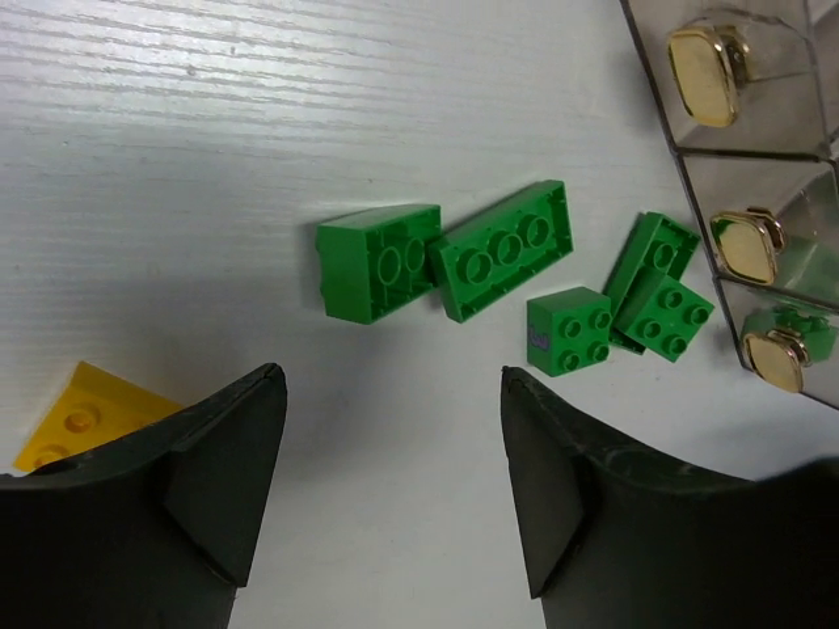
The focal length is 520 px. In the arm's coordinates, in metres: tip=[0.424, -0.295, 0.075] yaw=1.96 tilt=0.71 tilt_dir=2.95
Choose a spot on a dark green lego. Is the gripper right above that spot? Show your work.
Dark green lego: pixel (374, 262)
Where the gripper would land: (333, 320)
Error right in the picture ≈ 0.006 m
Error up in the picture ≈ 0.028 m
Picture right, in the arm's axes = (cos(yaw), sin(yaw)) = (cos(1.96), sin(1.96)) = (-0.379, 0.925)
Picture up, in the arm's axes = (-sin(yaw), cos(yaw)) = (-0.925, -0.379)
Move = error right · picture right + error up · picture up = 0.006 · (-0.379, 0.925) + 0.028 · (-0.925, -0.379) = (-0.028, -0.005) m
New position = tip + move = (0.424, -0.295) + (-0.028, -0.005) = (0.396, -0.300) m
Length of the move = √((-0.028)² + (-0.005)²) = 0.028 m
Lined up (within 0.02 m)? 0.028 ≥ 0.02, so no
